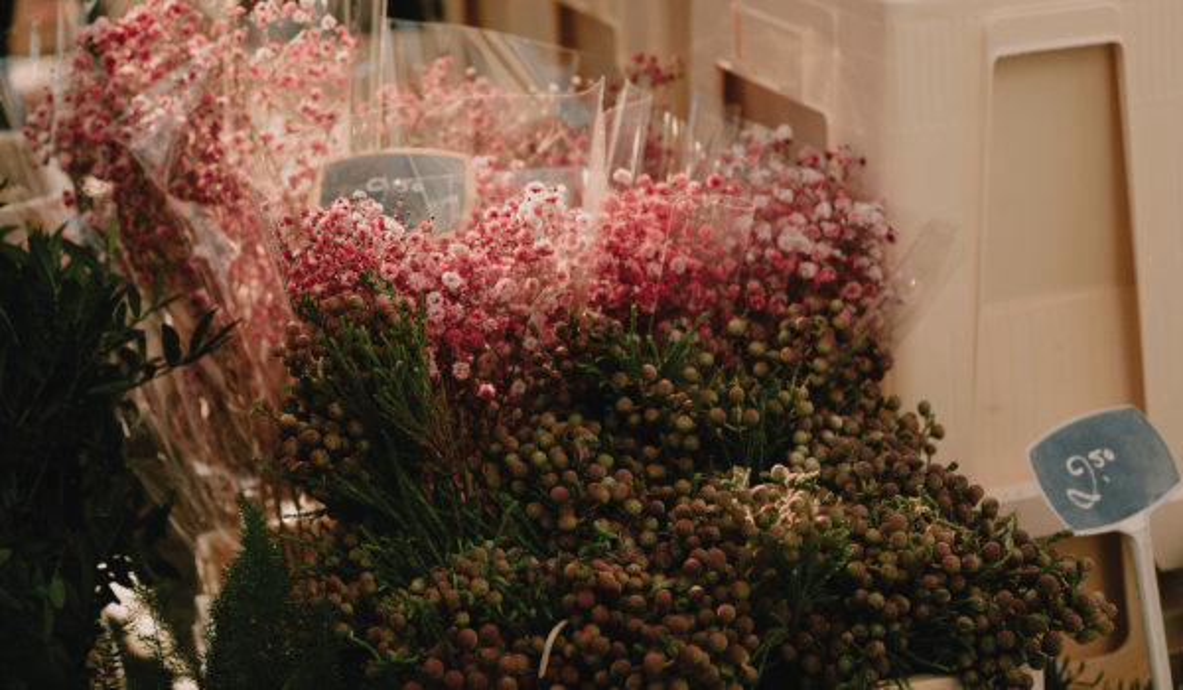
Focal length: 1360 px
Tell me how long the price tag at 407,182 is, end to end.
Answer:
0.109 metres
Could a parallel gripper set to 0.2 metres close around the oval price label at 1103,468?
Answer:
yes
